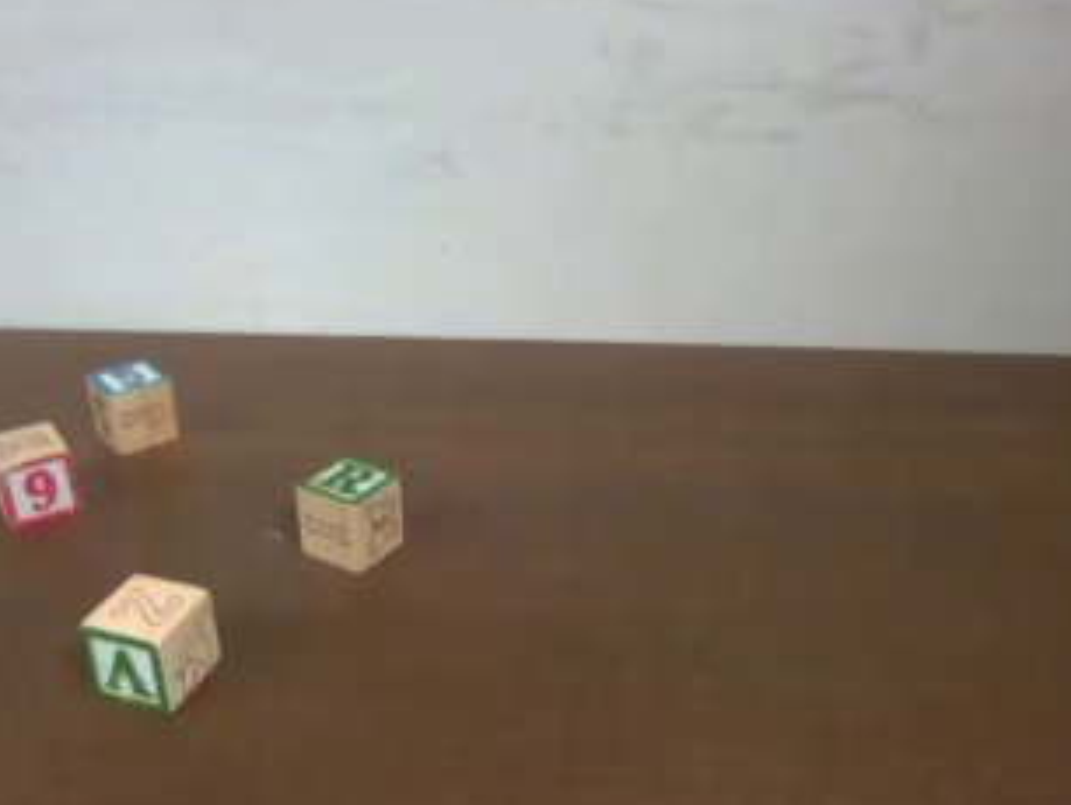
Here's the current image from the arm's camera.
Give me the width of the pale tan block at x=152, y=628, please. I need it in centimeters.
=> 4.5 cm
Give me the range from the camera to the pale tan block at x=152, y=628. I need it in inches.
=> 14.1 in
